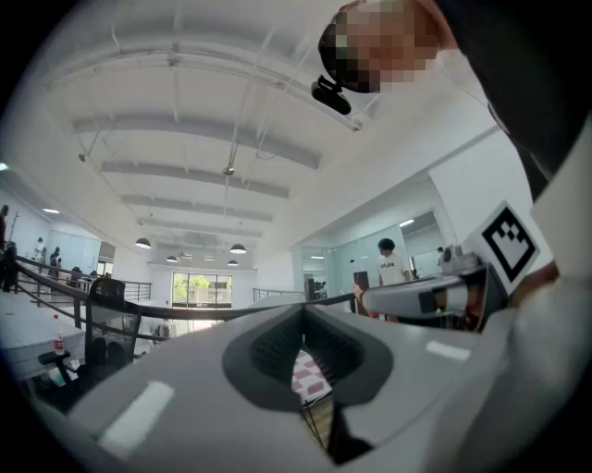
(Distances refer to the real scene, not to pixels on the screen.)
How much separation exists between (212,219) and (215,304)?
3.386 m

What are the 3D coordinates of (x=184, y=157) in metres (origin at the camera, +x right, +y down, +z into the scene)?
(-2.372, -1.641, 2.181)

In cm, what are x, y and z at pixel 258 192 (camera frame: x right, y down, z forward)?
(-107.0, -115.9, 350.4)

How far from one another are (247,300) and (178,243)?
3863 millimetres

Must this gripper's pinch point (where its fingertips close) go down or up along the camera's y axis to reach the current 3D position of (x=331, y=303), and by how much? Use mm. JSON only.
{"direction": "down", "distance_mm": 671}

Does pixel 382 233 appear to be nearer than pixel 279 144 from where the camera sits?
No

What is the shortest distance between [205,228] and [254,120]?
14.171 feet

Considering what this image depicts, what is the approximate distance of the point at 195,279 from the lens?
4.815 m

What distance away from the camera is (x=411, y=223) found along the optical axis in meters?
3.199

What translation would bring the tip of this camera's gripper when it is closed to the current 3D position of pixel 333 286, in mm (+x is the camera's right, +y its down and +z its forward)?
(1145, 1651, 4384)

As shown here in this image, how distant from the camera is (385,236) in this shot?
11.091ft

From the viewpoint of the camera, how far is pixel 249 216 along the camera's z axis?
179.30 inches

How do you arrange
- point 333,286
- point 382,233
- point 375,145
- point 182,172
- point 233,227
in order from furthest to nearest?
point 233,227 > point 333,286 > point 382,233 > point 182,172 > point 375,145

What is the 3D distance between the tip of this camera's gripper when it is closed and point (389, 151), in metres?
2.185

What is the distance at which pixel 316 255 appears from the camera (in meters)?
4.918

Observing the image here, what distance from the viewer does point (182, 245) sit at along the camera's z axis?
16.442 feet

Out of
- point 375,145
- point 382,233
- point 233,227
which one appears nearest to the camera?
point 375,145

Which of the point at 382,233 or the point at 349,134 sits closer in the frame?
the point at 349,134

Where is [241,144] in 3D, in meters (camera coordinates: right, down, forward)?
(-0.984, -1.584, 2.048)

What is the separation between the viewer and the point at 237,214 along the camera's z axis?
4.372 meters

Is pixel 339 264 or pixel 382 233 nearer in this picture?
pixel 382 233

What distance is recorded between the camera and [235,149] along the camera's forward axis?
203.8 centimetres

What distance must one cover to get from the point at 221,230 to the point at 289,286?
3371 millimetres

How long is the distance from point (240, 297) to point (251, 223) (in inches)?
121.16

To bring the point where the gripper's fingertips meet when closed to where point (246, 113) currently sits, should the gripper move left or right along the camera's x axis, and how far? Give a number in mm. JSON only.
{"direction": "left", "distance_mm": 846}

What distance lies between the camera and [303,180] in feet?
11.224

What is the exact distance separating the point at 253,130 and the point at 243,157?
0.694 metres
